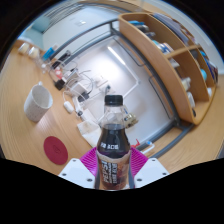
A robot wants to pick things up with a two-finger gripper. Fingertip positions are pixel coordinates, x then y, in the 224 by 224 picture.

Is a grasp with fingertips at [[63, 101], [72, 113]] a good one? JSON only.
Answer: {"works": true}

